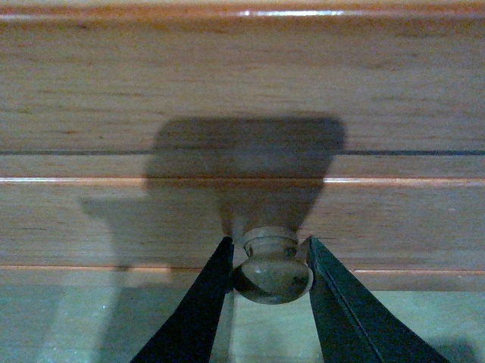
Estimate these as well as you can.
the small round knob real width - 1.9 centimeters
